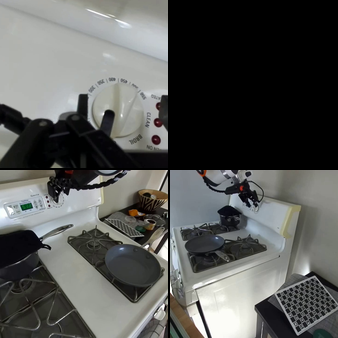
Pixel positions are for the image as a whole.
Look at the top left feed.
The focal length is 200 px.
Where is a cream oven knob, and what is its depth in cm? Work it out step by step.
Location: (132, 110)
Edge pixels: (109, 85), (125, 136)
Span in the image = sqrt((125 - 109)**2 + (136 - 85)**2) = 53 px
Real span ~ 5.2 cm
Distance = focal length * real span / span in the image = 200 * 5.2 / 53 = 19.6 cm
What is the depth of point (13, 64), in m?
0.20
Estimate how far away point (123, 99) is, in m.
0.20
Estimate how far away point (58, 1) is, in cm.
33.7
